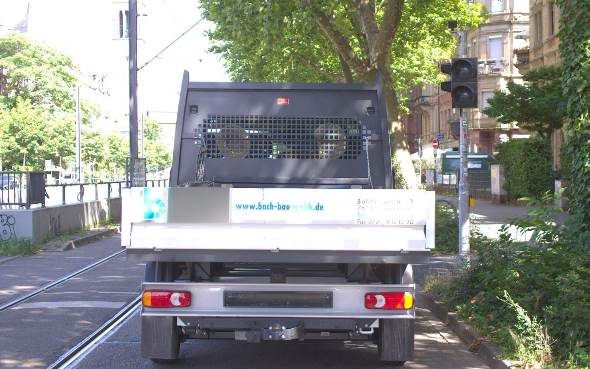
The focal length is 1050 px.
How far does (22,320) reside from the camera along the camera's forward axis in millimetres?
10555

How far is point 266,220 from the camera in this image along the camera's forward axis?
6.84m

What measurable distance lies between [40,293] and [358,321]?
7014 millimetres

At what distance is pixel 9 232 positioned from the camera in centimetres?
1979

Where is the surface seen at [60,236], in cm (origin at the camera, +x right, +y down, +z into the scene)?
(-464, 111, 2094)

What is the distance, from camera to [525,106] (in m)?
40.3

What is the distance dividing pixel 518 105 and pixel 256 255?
110 ft

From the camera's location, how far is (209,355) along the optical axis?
28.2 ft

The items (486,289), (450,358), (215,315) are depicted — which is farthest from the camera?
(486,289)

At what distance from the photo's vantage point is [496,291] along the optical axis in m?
9.81

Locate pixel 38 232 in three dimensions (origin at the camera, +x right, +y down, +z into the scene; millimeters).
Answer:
(-4795, 956, 19809)

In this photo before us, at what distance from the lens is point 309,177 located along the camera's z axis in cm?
922

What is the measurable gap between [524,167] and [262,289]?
32.3 metres

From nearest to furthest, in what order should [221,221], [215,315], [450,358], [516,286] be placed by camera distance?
[221,221]
[215,315]
[450,358]
[516,286]

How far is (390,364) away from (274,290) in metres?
1.03

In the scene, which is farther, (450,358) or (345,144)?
(345,144)

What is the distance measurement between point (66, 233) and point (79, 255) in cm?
316

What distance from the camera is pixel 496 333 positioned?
905 cm

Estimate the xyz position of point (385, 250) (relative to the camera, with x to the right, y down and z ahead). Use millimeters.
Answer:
(597, 446, 6780)

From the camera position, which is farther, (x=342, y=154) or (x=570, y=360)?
(x=342, y=154)

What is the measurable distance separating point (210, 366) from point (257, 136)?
7.08 feet

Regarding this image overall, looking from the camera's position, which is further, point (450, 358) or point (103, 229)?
point (103, 229)

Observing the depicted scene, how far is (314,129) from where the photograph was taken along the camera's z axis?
366 inches
